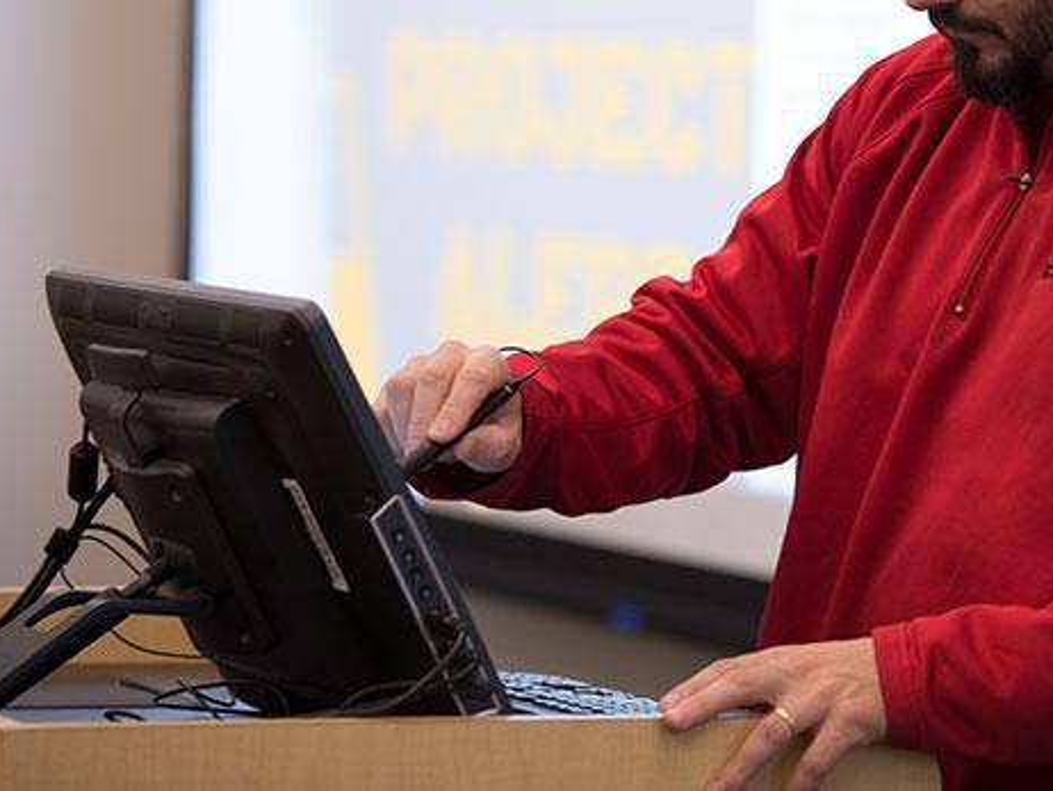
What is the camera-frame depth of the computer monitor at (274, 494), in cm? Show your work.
Edge pixels: (46, 277), (503, 705)
Physical size parallel to the image plane ~ 42.2 cm
Apparent size = sqrt((503 - 46)**2 + (705 - 277)**2) = 626 px
Focal length ~ 5400 px
Distance = focal length * physical size / apparent size = 5400 * 42.2 / 626 = 364.0 cm
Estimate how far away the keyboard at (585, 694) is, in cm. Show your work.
Edge pixels: (503, 692), (654, 701)
Physical size parallel to the image plane ~ 11.6 cm
Apparent size = sqrt((654 - 503)**2 + (701 - 692)**2) = 151 px
Distance = focal length * physical size / apparent size = 5400 * 11.6 / 151 = 414.8 cm
